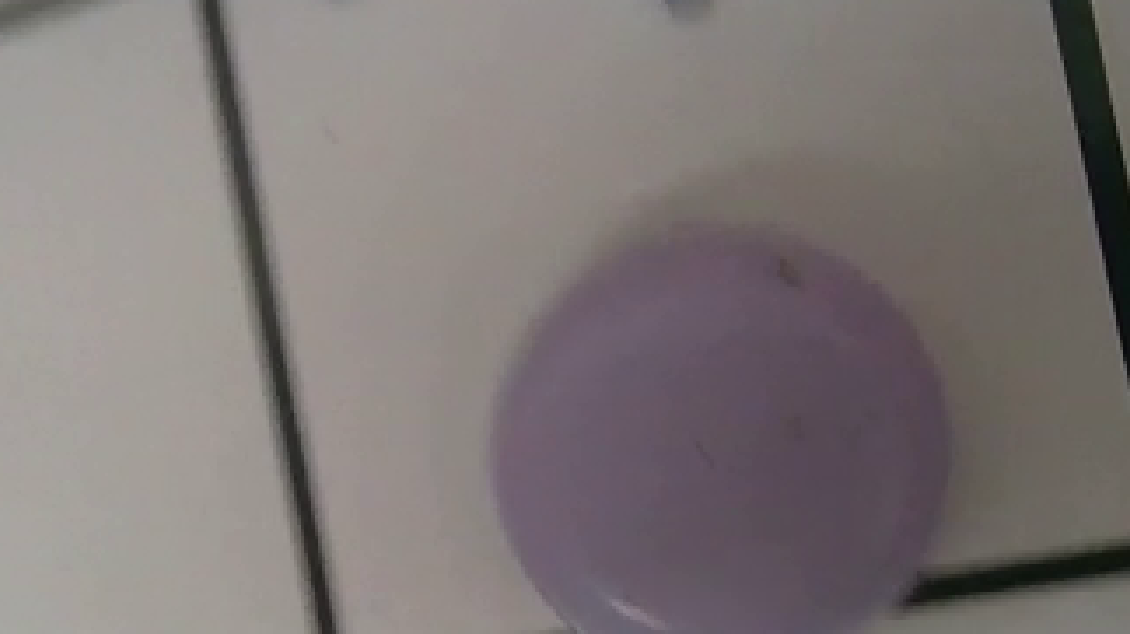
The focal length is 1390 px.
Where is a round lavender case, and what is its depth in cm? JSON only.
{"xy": [718, 453], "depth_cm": 14.8}
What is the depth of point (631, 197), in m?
0.166
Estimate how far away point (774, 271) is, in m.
0.146
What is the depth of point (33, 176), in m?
0.192
